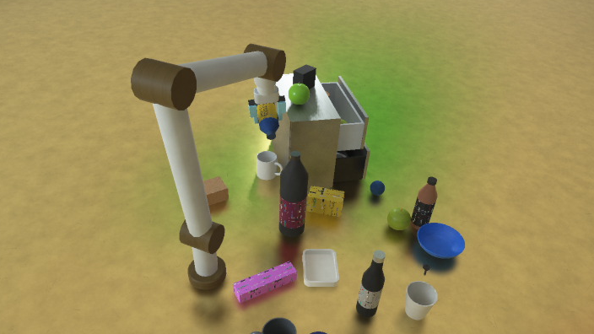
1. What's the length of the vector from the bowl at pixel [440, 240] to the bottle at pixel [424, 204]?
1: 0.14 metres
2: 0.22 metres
1
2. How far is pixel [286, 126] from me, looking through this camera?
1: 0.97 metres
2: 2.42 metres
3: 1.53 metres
3
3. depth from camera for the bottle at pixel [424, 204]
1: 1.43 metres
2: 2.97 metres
1
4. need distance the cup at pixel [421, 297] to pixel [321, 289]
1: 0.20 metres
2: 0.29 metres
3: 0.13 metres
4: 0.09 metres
2
